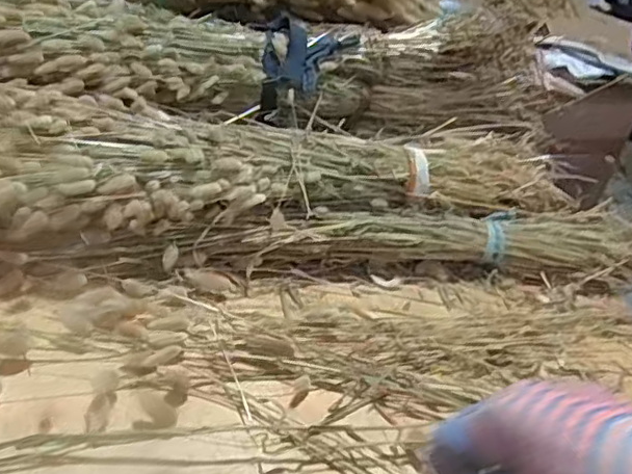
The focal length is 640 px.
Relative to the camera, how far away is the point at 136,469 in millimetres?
474

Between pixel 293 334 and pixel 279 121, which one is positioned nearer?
pixel 293 334

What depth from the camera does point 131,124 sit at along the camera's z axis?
66.1 centimetres

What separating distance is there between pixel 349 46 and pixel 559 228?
1.144 feet

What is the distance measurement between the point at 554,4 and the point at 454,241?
123.8cm

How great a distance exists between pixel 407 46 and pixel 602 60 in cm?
81.5

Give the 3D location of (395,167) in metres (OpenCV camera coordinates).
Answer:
(0.082, -0.080, 0.747)

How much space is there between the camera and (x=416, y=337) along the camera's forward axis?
2.122 ft

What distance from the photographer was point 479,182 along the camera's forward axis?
800 mm

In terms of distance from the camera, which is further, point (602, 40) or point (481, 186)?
point (602, 40)

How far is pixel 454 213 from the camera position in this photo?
2.551 feet

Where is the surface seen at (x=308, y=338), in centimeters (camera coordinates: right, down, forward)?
(-1.3, 9.4, 62.4)

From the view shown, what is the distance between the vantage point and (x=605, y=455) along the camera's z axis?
33.0cm

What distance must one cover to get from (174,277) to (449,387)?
278mm

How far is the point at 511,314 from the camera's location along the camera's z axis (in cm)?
73.6

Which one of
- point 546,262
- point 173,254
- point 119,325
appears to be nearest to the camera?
point 119,325

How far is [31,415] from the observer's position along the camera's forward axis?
493 millimetres

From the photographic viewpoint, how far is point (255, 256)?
0.690 meters

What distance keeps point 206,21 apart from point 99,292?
0.464 m

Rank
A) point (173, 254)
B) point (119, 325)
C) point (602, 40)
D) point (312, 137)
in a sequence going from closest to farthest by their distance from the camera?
1. point (119, 325)
2. point (173, 254)
3. point (312, 137)
4. point (602, 40)

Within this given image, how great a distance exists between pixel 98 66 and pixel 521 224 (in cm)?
54.0

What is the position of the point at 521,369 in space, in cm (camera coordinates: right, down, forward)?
(18.8, 12.4, 67.2)

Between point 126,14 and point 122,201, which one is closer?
point 122,201
